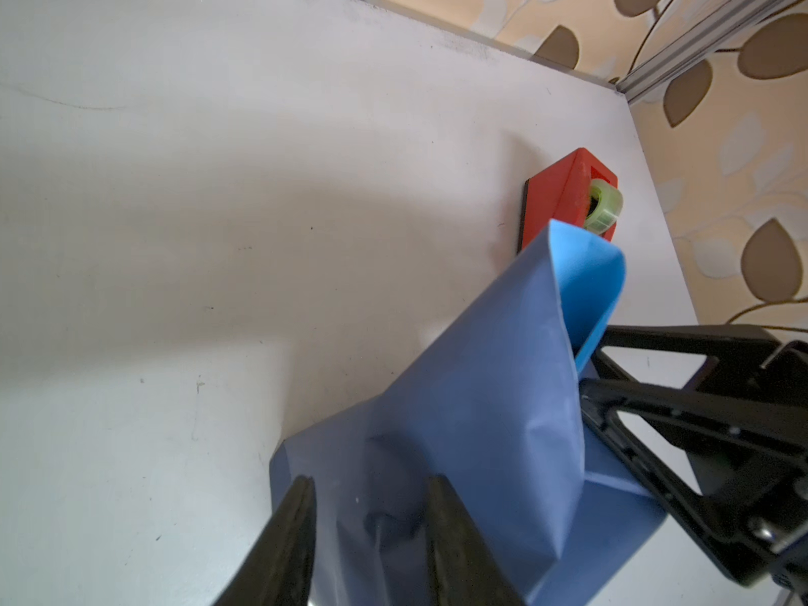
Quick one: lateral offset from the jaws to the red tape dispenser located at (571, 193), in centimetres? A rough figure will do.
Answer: Something like 19 cm right.
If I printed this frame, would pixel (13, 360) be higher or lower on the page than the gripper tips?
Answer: In the frame, pixel (13, 360) appears higher than the gripper tips.
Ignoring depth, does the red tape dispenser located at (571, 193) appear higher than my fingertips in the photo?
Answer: Yes.
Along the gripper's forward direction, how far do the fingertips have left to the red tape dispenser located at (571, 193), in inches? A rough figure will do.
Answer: 10 in or so.
